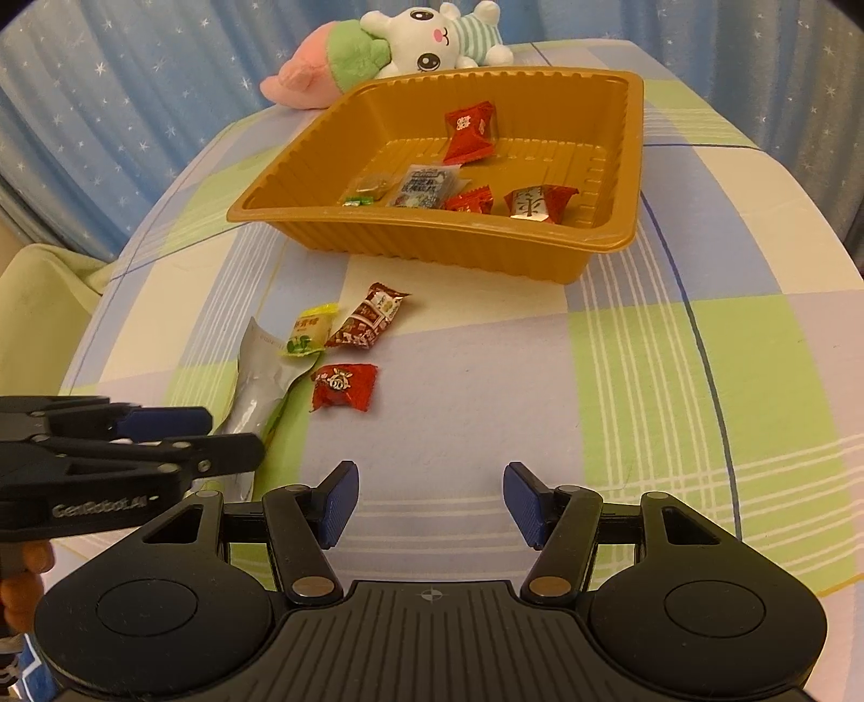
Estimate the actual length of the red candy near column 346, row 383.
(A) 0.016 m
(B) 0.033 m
B
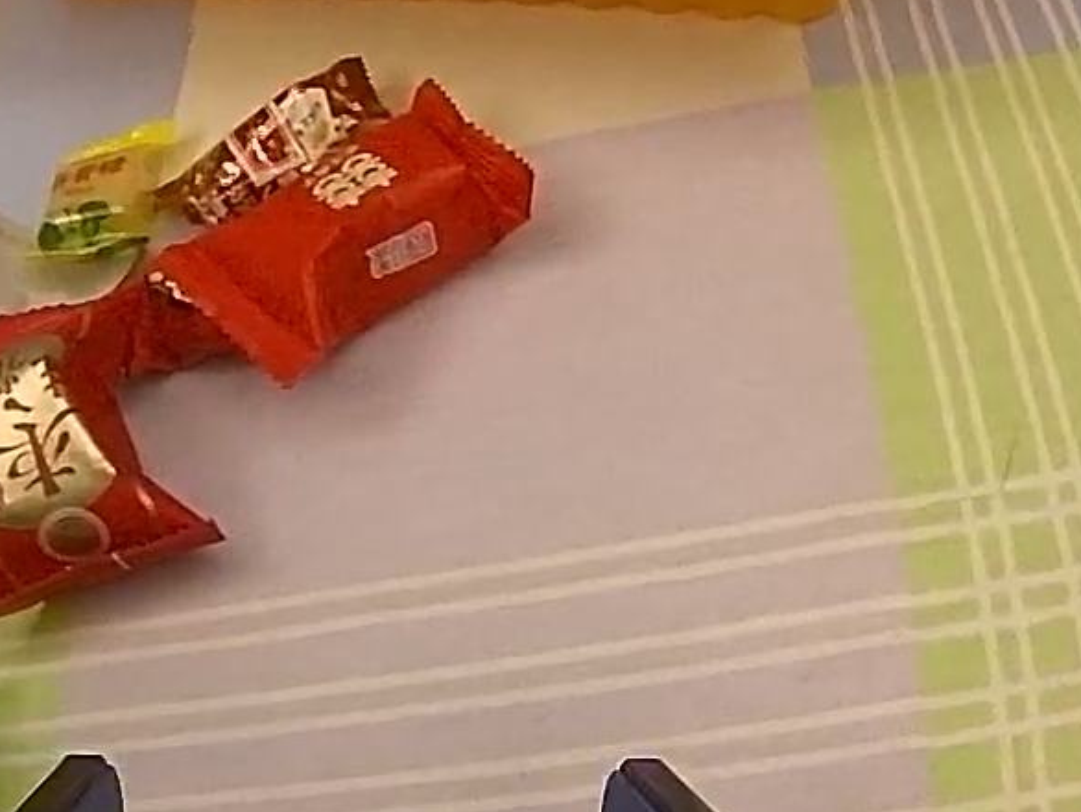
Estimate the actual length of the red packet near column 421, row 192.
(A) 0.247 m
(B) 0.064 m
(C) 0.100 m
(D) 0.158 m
B
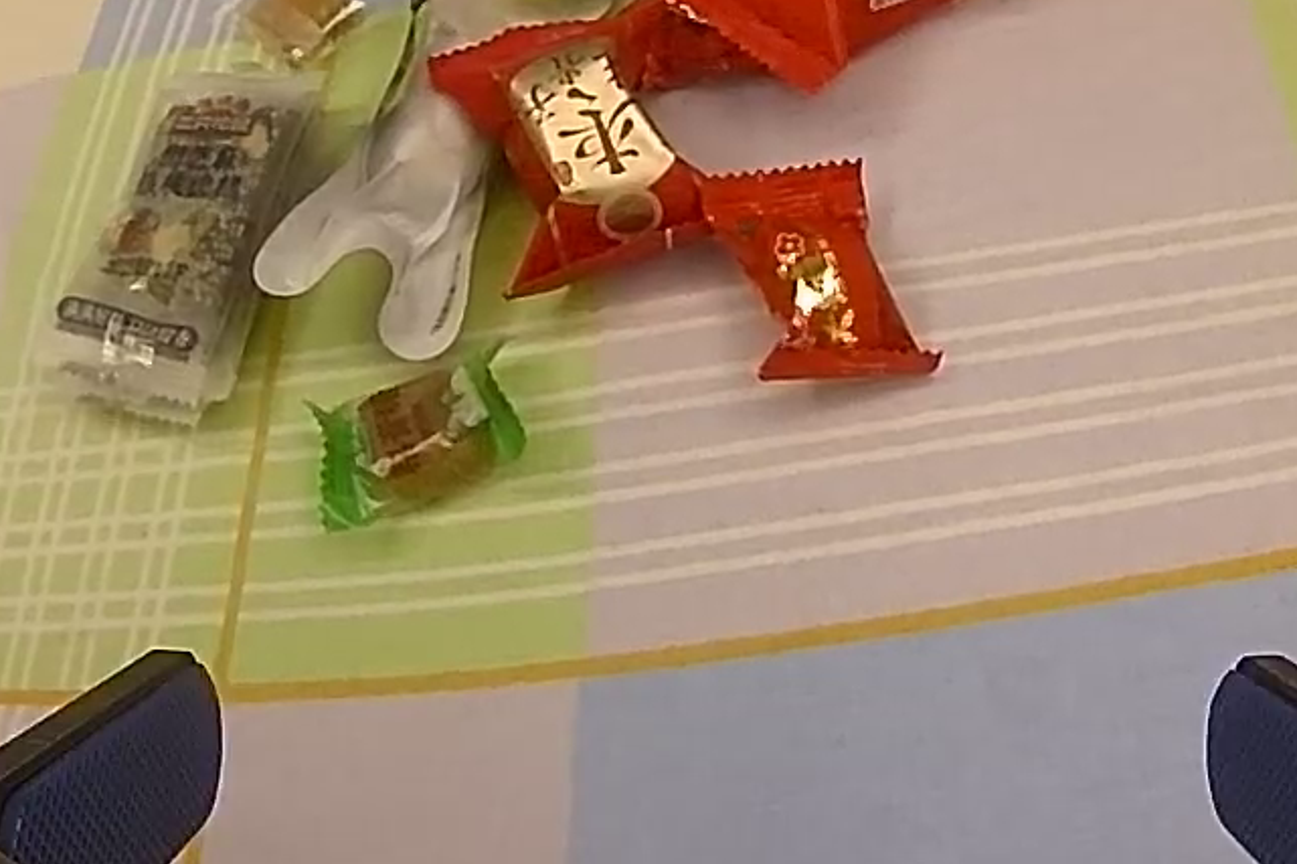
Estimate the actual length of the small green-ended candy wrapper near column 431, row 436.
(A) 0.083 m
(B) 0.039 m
B
